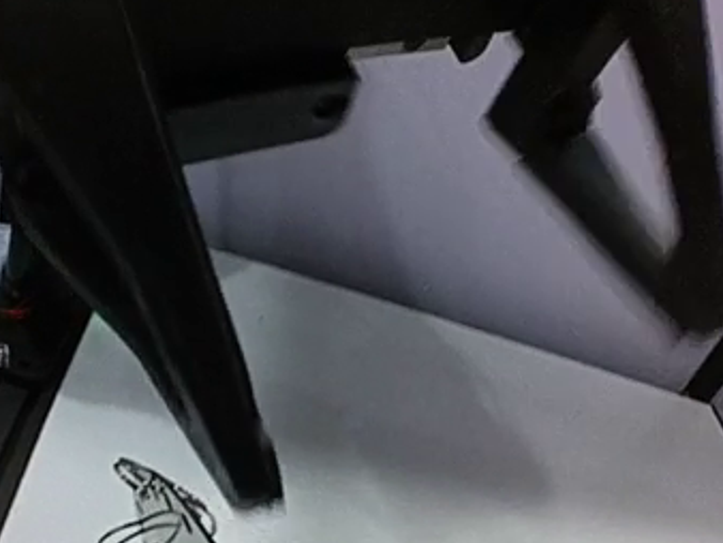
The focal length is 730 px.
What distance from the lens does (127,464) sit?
44.4 centimetres

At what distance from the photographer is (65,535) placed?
382 millimetres

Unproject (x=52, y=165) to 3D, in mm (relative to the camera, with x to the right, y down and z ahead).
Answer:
(-37, -13, 82)

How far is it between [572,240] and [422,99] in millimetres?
232

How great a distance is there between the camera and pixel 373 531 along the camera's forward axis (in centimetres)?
48.1

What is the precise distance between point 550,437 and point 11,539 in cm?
47.8

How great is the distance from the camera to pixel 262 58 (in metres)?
0.13

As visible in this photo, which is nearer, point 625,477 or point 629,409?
point 625,477

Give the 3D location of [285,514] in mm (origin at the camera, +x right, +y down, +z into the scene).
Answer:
(-50, 161, 465)

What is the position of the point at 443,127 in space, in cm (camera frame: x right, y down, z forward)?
(8.0, -13.9, 69.4)

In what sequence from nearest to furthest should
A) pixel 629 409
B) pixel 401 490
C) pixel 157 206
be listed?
pixel 157 206 < pixel 401 490 < pixel 629 409

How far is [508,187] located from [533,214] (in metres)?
0.04

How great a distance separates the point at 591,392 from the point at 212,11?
2.362ft

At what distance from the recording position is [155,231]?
8.2 centimetres

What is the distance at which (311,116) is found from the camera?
0.14 m

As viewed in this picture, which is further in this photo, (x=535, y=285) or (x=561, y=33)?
(x=535, y=285)

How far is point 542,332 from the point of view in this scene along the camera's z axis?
2.720ft

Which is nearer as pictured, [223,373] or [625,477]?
[223,373]

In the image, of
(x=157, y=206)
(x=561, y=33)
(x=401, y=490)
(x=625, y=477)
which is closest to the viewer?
(x=157, y=206)

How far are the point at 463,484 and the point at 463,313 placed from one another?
283 mm

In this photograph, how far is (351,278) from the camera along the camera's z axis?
77.5 cm

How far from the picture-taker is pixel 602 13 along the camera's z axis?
0.386ft
